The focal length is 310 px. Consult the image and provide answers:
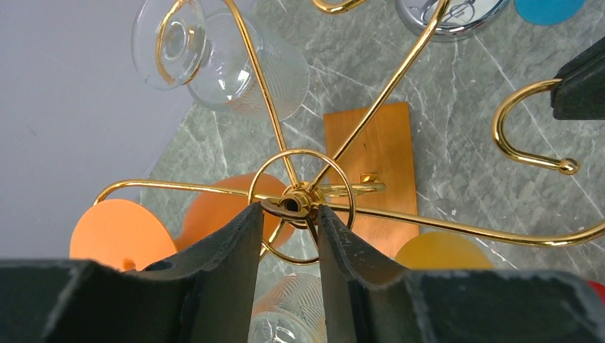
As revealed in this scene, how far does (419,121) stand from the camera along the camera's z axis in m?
0.43

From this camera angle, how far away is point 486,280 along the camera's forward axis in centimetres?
3.3

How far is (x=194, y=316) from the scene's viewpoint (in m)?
0.06

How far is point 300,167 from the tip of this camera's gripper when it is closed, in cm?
34.4

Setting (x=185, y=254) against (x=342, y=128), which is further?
(x=342, y=128)

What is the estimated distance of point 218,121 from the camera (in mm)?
539

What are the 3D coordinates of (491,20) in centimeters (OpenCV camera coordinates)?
(24.7, -20.0, 39.7)

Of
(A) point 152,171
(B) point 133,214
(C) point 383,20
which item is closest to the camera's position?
(B) point 133,214

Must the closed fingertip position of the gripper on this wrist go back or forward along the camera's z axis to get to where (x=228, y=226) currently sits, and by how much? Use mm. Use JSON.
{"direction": "back", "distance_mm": 41}

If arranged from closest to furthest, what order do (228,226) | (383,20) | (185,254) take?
(185,254) → (228,226) → (383,20)

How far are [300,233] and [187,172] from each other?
239 millimetres

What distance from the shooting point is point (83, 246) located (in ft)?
0.54

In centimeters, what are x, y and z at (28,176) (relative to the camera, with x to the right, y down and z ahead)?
(-37.6, 0.4, 41.9)

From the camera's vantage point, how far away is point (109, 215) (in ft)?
0.52

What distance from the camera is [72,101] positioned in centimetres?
39.8

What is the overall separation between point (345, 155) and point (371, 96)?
0.313ft

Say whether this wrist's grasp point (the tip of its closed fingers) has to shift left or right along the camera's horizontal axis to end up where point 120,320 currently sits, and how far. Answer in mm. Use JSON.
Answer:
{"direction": "left", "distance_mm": 17}

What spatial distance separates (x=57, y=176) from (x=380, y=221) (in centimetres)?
47.9

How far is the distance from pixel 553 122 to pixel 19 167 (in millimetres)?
691

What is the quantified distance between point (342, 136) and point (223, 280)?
388mm

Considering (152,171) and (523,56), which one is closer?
(523,56)

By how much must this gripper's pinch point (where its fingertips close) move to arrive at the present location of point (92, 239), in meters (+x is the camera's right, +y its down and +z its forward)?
(-0.106, 0.018, 0.014)

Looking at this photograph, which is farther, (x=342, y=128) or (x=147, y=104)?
(x=147, y=104)

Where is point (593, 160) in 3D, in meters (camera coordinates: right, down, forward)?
(0.353, -0.016, 0.369)

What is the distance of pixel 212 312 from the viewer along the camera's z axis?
0.07 m

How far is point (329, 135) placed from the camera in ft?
1.49

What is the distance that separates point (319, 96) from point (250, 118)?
123mm
